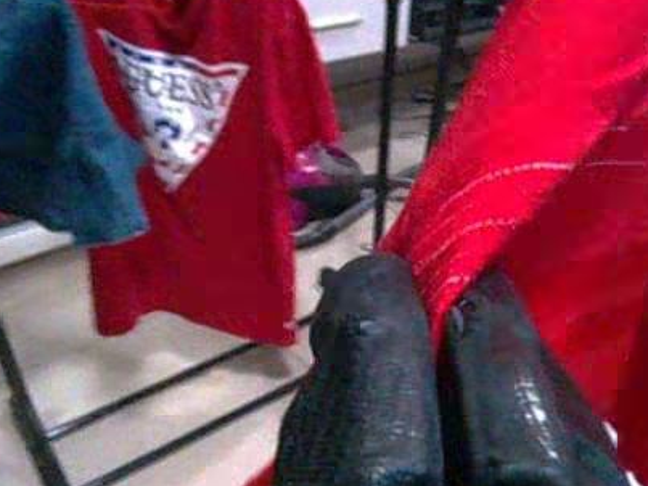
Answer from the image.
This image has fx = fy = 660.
Operator: how far is it pixel x=285, y=230 to pixel x=7, y=346
I need it in centimeters.
Robot: Around 40 cm.
Operator: how far is it pixel x=124, y=277 to pixel x=61, y=95
I need it in centimeters.
Robot: Around 40 cm.
Operator: how far is it pixel x=61, y=45 to pixel x=504, y=190
I need it in centimeters.
Robot: Around 68 cm.
Operator: Pixel x=7, y=346 is how far from the camera in centimeters?
Robot: About 90 cm from the camera.
